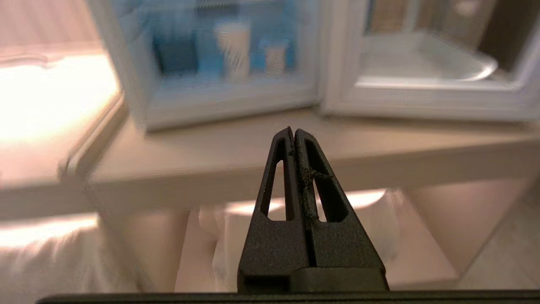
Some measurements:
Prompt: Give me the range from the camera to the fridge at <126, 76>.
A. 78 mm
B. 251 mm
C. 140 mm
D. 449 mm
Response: D. 449 mm

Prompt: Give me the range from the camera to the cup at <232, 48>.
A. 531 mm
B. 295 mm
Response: A. 531 mm

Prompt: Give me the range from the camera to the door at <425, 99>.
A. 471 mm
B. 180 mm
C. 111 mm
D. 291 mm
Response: A. 471 mm

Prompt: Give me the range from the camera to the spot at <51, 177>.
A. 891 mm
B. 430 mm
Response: B. 430 mm

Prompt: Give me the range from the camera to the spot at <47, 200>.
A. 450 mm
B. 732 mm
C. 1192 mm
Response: A. 450 mm

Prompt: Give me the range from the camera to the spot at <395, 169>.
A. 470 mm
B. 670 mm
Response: A. 470 mm

